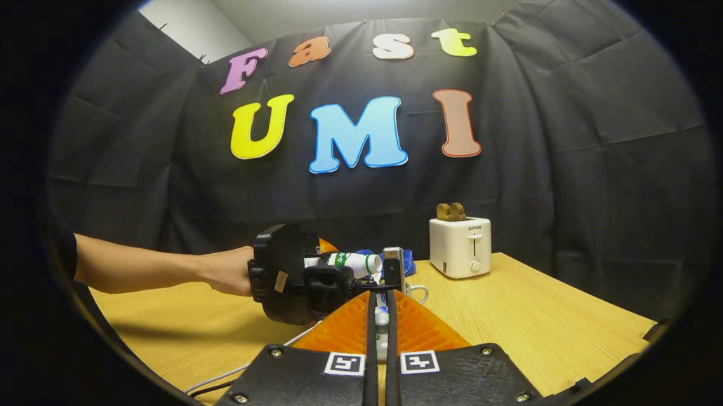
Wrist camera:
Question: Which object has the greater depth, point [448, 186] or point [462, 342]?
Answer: Point [448, 186]

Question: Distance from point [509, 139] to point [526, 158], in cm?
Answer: 10.7 centimetres

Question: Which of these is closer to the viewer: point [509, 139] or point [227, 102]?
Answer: Point [509, 139]

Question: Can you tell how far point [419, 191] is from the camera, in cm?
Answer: 75.1 centimetres

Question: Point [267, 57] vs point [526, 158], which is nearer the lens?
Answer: Point [526, 158]

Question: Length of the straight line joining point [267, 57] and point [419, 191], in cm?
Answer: 120.2 centimetres

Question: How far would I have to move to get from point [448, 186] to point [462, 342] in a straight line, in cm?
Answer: 72.7 centimetres

